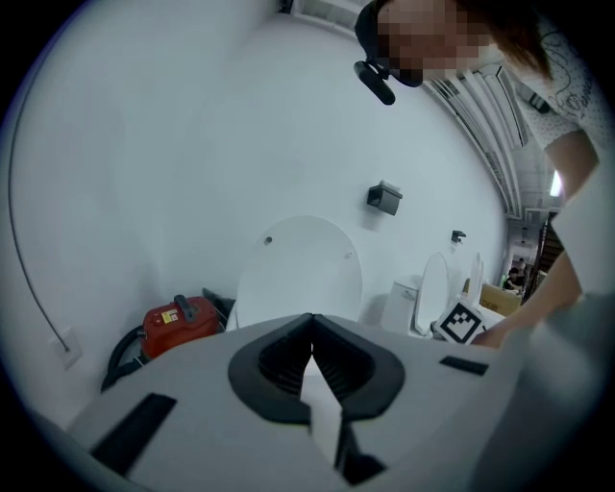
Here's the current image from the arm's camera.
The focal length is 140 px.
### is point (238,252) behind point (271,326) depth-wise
Yes

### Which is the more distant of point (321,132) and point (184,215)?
Point (321,132)

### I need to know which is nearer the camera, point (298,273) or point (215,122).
Point (298,273)

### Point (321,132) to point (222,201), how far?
Around 64.0 centimetres

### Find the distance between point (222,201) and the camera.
Around 62.2 centimetres

